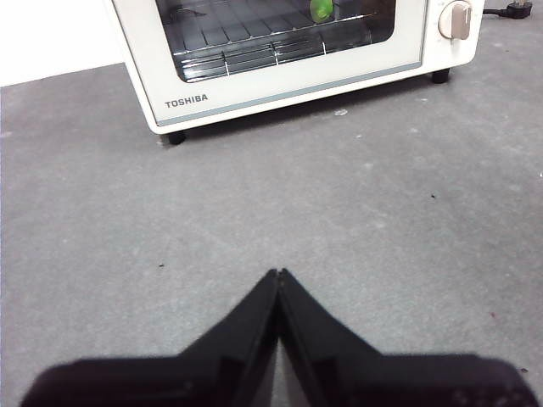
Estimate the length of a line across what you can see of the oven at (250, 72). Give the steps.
True span ≈ 34.8 cm
Edges: (129, 72), (448, 72)
Apparent span = 448 - 129 = 319 px
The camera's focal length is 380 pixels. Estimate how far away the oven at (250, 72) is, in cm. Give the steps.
Distance from the camera = focal length × true span / apparent span = 380 × 34.8 / 319 = 41.5 cm
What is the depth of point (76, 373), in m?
0.055
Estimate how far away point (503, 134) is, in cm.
36.5
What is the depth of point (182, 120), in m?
0.392
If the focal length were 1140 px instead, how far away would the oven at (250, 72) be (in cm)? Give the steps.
Distance from the camera = focal length × true span / apparent span = 1140 × 34.8 / 319 = 124.4 cm
